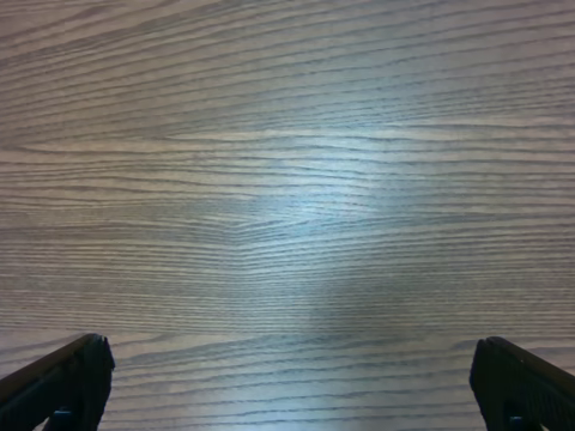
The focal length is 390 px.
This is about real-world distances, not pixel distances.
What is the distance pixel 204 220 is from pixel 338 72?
160mm

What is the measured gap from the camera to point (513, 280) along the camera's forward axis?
0.28m

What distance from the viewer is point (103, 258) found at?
0.33m

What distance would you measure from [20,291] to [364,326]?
0.30 m

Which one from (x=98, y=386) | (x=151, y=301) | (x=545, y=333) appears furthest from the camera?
(x=151, y=301)

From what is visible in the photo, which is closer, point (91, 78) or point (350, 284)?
point (350, 284)

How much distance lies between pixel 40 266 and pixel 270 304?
0.20 meters

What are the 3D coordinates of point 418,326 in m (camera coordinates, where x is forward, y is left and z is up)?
(0.291, -0.099, -0.083)

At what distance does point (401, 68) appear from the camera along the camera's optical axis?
29.9cm

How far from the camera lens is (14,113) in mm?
347

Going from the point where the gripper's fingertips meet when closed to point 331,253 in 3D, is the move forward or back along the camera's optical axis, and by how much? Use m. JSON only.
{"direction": "forward", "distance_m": 0.207}

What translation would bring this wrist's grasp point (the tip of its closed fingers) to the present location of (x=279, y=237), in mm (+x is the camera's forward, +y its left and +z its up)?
(213, 7, 17)

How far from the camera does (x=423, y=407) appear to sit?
0.945 feet

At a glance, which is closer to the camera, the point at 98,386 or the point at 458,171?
the point at 98,386

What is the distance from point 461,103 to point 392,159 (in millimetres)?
67

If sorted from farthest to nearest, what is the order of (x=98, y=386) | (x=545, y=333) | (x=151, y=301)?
1. (x=151, y=301)
2. (x=545, y=333)
3. (x=98, y=386)

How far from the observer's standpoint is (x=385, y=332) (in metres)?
0.29

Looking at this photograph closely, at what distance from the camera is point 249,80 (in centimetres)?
31.6

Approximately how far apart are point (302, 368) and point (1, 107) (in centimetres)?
34.8

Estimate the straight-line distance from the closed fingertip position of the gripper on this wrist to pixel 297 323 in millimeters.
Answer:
215

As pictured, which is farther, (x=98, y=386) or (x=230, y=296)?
(x=230, y=296)

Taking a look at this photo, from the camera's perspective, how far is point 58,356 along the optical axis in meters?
0.08

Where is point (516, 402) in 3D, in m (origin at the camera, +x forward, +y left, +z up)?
(0.078, -0.047, -0.038)

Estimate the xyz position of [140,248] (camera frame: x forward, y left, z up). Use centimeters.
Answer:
(32.5, 12.2, -2.7)

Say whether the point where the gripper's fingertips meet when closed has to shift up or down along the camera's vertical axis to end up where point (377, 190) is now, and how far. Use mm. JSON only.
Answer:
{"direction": "up", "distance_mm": 53}

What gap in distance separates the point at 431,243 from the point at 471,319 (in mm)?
62

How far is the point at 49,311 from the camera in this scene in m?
0.34
